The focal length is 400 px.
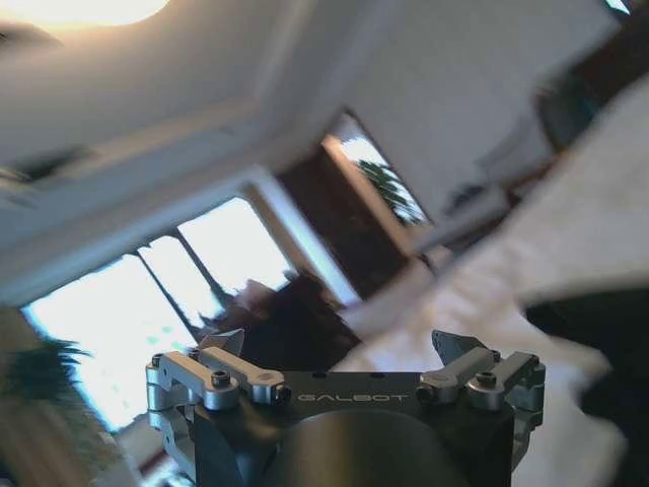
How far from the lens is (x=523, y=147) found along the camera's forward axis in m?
3.32

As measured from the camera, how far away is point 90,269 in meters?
3.81

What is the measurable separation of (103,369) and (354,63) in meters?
3.93

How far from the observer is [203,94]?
11.417 ft

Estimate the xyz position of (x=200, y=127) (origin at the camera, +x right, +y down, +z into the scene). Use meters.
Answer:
(-1.092, -1.090, 3.609)

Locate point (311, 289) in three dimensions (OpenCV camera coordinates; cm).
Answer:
(-6.9, 35.3, 328.6)

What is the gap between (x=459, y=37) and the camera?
337.3cm

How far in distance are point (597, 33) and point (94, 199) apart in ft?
14.11

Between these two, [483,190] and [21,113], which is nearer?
[21,113]

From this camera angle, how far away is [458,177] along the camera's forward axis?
400.9cm

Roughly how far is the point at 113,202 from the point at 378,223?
3.10 metres

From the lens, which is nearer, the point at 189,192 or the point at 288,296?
the point at 288,296

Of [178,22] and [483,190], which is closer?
[178,22]

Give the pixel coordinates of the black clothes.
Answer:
[607, 344]

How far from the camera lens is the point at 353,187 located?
5231 millimetres

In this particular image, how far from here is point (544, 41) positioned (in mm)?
2970

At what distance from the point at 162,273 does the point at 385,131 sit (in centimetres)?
282.2

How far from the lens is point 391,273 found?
505.8cm
